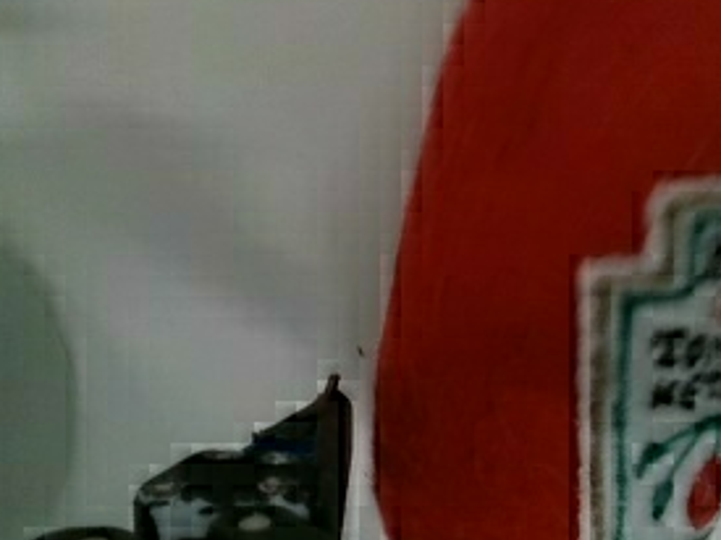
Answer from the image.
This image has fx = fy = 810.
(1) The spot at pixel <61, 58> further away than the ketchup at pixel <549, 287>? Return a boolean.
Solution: True
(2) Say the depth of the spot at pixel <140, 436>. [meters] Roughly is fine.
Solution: 0.21 meters or so.
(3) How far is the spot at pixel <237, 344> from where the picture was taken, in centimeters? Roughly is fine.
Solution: It's about 20 centimeters away.
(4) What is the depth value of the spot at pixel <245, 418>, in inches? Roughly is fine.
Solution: Its depth is about 8 inches.
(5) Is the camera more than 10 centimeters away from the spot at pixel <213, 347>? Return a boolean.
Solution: True
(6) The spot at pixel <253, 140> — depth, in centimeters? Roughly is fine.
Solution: I'd say 20 centimeters.
